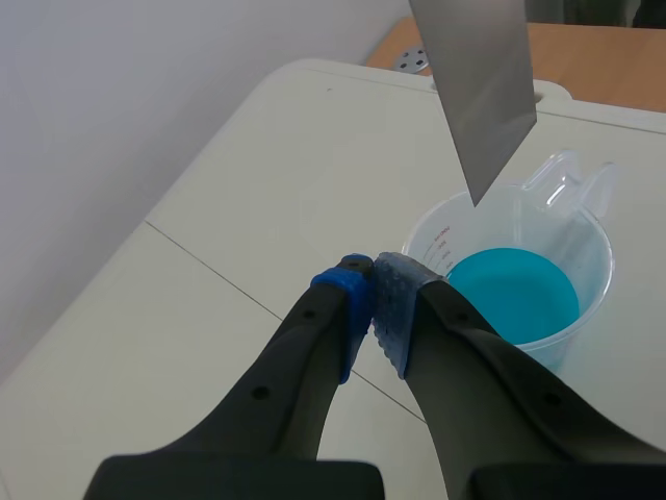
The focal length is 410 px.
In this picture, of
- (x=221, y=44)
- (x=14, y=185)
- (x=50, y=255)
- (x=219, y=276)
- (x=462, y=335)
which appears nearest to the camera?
(x=462, y=335)

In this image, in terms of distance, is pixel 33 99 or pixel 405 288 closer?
pixel 405 288

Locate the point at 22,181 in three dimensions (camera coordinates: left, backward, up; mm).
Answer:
(372, -480, 90)

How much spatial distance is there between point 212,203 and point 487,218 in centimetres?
29.3

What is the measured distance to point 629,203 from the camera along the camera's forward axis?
0.26 meters

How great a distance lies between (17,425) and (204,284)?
222 mm

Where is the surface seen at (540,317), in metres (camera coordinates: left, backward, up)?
(-0.119, -0.237, -0.034)

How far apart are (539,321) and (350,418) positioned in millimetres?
132

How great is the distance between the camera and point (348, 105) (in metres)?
0.42

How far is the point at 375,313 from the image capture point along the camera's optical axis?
12.1 cm

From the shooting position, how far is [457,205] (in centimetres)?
22.3

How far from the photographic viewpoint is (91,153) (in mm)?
522

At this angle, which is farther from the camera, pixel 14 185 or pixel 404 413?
pixel 14 185

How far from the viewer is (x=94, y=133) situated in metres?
0.52

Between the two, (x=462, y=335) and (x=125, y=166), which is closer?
(x=462, y=335)

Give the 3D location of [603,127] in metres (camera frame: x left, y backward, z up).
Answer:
(-0.195, -0.295, 0.095)

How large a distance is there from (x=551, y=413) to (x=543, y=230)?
0.611 ft

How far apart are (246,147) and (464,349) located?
41.9 cm

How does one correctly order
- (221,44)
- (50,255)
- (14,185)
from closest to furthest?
(14,185)
(50,255)
(221,44)

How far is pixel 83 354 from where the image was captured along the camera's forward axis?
39.4 cm

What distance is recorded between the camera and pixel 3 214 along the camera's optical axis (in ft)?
1.57

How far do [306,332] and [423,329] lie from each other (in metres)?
0.03

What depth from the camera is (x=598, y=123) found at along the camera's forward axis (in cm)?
29.9
